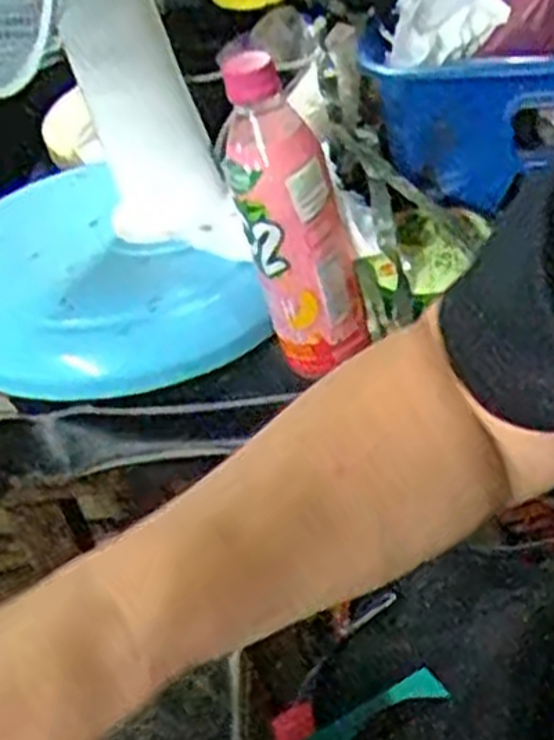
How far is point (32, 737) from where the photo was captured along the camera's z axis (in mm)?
242

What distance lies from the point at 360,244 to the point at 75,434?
240 mm

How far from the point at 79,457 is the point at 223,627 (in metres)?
0.428

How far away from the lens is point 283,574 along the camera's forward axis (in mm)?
314

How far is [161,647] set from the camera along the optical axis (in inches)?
10.62

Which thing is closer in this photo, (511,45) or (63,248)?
(511,45)

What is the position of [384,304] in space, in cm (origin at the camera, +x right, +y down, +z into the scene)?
(7.1, -4.2, 63.6)

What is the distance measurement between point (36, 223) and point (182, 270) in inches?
5.87

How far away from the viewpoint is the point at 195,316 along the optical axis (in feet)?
2.267

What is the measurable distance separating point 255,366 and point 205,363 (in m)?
0.035

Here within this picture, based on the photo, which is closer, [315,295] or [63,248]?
[315,295]

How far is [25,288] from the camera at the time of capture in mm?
709

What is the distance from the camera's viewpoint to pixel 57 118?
991mm

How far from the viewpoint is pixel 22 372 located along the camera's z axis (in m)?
0.692

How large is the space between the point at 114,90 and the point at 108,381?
0.208 metres

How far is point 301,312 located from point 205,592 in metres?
0.370

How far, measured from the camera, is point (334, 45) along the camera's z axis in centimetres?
75.2

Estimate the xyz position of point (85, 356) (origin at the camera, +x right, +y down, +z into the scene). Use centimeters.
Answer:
(-12.9, -0.7, 69.1)

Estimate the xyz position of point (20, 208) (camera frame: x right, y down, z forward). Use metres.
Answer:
(-0.203, -0.126, 0.829)

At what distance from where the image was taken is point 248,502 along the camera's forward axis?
0.313 m
